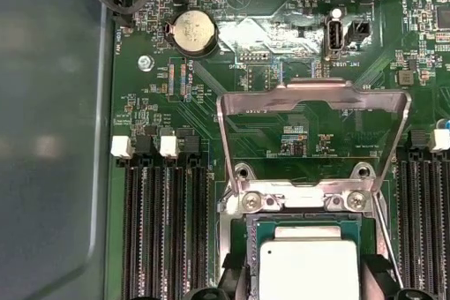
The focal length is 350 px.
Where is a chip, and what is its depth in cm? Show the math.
Position in the image: (448, 15)
Edges: (449, 6), (449, 29)
Span in pixels = 29 - 6 = 23 px
Real span: about 1.1 cm
Depth = focal length * real span / span in pixels = 350 * 1.1 / 23 = 16.7 cm
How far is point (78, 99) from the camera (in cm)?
14.4
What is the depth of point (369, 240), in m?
0.157
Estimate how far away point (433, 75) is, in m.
0.166
